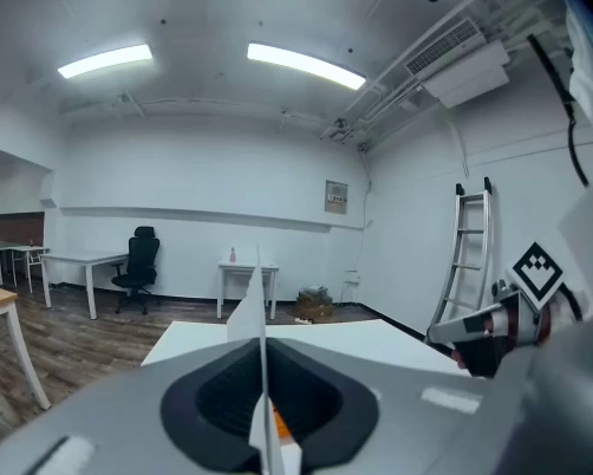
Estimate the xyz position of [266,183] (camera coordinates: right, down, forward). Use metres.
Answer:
(-0.400, -0.747, 2.401)

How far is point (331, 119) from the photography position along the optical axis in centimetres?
233.9

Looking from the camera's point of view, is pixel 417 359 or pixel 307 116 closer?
pixel 417 359

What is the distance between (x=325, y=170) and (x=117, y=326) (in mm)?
3316

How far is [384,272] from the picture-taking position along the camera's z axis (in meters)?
2.446

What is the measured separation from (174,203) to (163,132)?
107.1 cm

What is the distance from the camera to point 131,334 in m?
1.071

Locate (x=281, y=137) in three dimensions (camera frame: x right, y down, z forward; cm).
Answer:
(-17.7, -147.1, 247.2)

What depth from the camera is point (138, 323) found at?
1280mm

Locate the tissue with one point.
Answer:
(247, 304)

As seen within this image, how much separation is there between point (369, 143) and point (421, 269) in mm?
2053

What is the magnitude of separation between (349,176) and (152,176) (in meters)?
2.887

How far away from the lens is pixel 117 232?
5.657ft

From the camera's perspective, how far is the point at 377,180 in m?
2.732

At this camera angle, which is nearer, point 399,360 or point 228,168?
point 399,360

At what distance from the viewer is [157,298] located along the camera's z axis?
6.275ft

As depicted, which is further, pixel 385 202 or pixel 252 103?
pixel 385 202

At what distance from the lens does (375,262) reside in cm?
262.7
